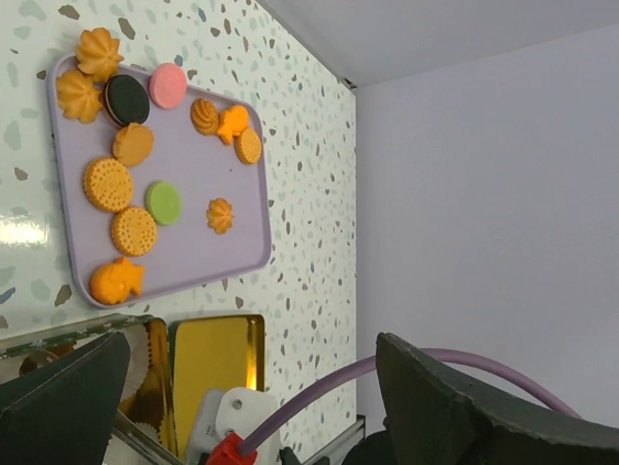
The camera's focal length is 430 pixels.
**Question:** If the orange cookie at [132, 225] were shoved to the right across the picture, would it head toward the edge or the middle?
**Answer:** the middle

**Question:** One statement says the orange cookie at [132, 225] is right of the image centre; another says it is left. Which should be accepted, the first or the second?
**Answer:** the second

